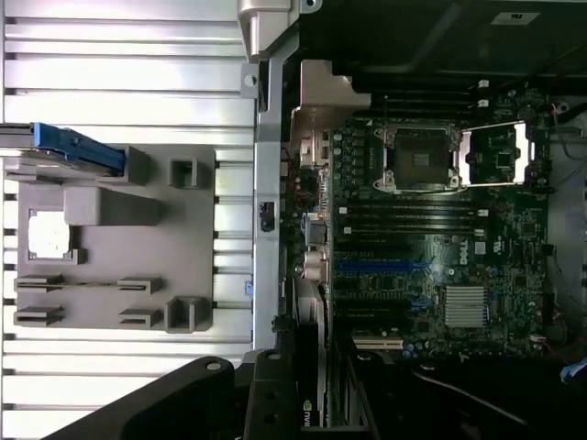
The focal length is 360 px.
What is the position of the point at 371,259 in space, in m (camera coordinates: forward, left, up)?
(0.387, -0.084, -0.038)

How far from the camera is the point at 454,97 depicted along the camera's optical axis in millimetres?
385

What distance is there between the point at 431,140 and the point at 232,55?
0.239 metres

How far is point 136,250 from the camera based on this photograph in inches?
15.71

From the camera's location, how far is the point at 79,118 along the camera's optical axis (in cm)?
40.6

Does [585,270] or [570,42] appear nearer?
[570,42]

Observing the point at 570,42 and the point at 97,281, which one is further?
the point at 97,281

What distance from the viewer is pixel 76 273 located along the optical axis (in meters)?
0.398

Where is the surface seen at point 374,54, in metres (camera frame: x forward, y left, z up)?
(0.351, -0.080, 0.166)

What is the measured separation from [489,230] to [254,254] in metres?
0.282

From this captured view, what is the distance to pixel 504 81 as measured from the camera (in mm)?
383

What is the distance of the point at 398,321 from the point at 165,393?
0.341 meters

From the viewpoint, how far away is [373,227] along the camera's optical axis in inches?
15.18

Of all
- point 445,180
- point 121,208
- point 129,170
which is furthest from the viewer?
point 445,180

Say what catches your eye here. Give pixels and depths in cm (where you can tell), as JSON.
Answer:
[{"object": "gpu", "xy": [312, 404]}, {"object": "case wall", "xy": [266, 184], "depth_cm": 23.8}]

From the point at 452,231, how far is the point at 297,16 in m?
0.267

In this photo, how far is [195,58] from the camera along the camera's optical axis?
404mm

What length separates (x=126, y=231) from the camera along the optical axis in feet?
1.309
